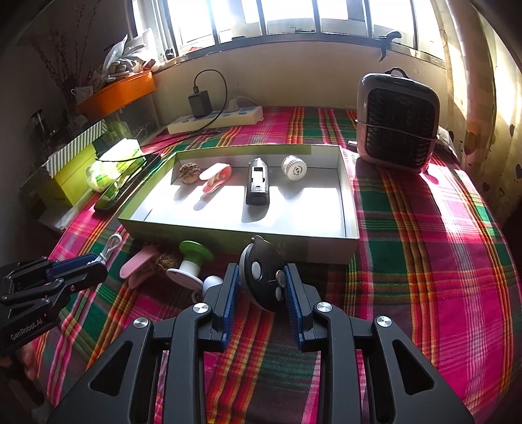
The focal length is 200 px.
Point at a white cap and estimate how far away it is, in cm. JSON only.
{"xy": [294, 167], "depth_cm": 22.7}
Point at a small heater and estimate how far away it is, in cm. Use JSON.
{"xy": [397, 111], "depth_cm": 17.6}
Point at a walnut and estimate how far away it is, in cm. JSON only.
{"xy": [189, 173], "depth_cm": 25.5}
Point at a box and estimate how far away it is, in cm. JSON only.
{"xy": [309, 221], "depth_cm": 19.5}
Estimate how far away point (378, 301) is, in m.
0.13
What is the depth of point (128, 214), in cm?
20.1
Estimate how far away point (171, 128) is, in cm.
47.4
